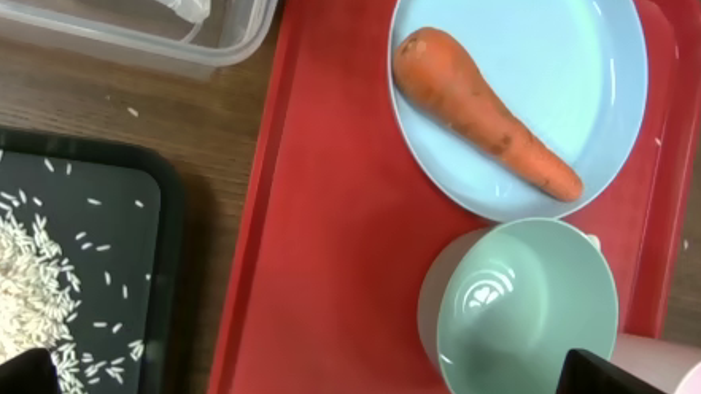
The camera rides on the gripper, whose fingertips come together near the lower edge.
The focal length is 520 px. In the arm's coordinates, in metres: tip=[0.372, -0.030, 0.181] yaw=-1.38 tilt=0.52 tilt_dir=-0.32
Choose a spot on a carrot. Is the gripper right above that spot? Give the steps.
Carrot: at (441, 80)
Where the gripper would land: (214, 253)
Error right in the picture ~ 0.113 m
Error up in the picture ~ 0.093 m
Picture right, in the arm's axes = (cos(yaw), sin(yaw)) = (cos(-1.38), sin(-1.38)) = (0.190, -0.982)
Picture up, in the arm's axes = (-sin(yaw), cos(yaw)) = (0.982, 0.190)
Move = error right * picture right + error up * picture up = 0.113 * (0.190, -0.982) + 0.093 * (0.982, 0.190) = (0.113, -0.093) m
Target = tip + move = (0.372, -0.030) + (0.113, -0.093) = (0.485, -0.123) m
Length of the move = sqrt(0.113**2 + (-0.093)**2) = 0.146 m
Lined up (within 0.02 m)? 0.146 >= 0.02, so no
